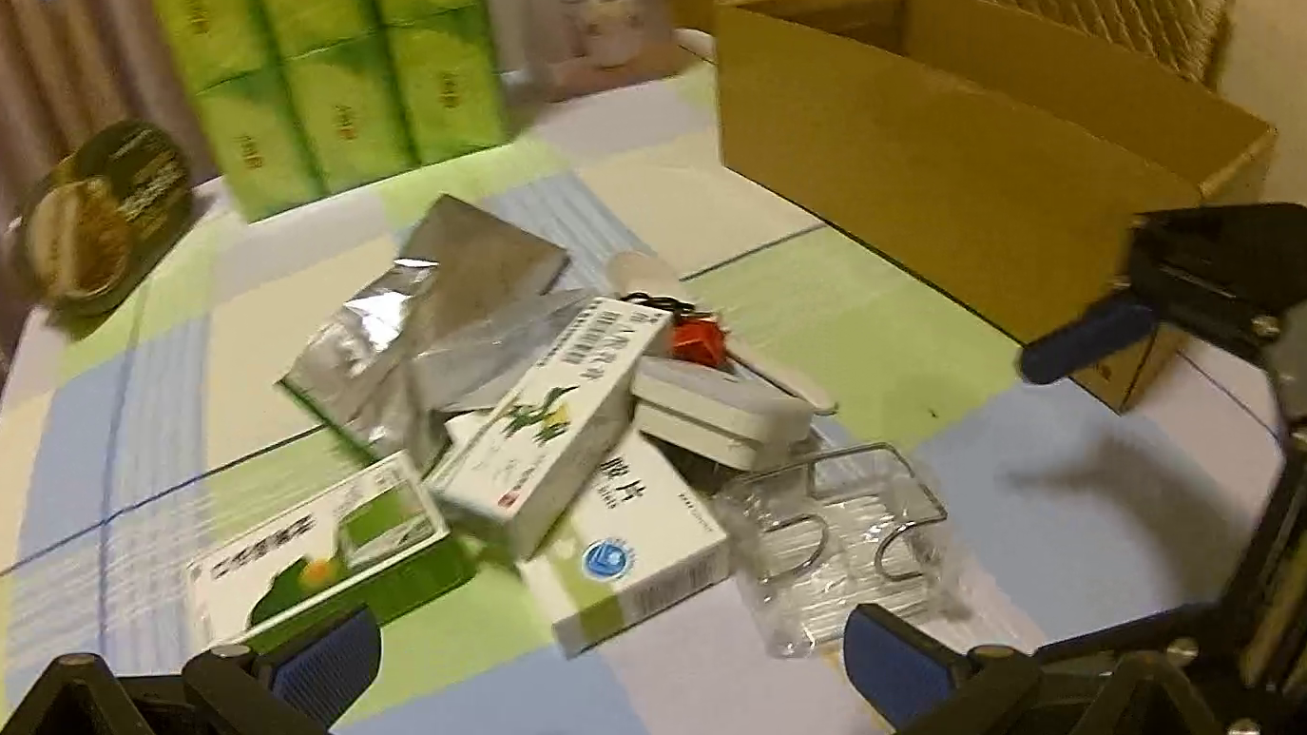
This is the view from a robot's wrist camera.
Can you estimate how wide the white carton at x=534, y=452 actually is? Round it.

approximately 0.04 meters

